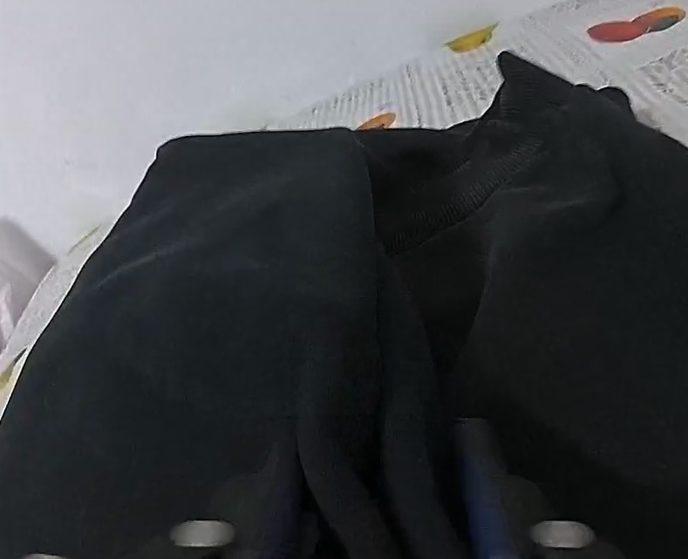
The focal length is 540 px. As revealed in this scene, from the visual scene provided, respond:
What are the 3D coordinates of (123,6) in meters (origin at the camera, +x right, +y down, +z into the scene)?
(-0.225, -0.274, 0.460)

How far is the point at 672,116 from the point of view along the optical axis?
23.1 centimetres

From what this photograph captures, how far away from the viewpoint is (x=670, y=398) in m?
0.122

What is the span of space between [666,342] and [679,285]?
0.90 inches

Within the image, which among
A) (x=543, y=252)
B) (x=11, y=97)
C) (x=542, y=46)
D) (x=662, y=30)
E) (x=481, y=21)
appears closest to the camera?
(x=543, y=252)

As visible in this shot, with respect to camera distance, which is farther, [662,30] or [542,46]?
[542,46]

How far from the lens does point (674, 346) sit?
5.19 inches

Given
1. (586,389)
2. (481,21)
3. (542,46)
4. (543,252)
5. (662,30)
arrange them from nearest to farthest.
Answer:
1. (586,389)
2. (543,252)
3. (662,30)
4. (542,46)
5. (481,21)

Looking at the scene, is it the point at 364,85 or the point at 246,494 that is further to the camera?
the point at 364,85

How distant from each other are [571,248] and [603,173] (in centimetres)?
4.4

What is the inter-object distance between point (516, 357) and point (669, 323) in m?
0.048

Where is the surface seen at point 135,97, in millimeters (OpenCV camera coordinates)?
(-223, -193, 520)

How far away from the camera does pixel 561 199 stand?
0.187 meters

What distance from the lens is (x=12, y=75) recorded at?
1.643 feet

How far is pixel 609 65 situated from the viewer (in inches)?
11.77

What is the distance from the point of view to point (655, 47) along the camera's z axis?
0.290 meters

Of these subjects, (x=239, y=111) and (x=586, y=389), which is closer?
(x=586, y=389)

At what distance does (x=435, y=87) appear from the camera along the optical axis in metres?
0.401

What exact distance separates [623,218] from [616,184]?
0.72 inches

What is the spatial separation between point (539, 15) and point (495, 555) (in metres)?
0.478

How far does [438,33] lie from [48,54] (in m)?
0.414

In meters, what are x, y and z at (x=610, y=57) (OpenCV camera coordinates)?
(0.175, -0.151, 0.306)

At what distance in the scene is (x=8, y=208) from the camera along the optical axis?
2.008 ft
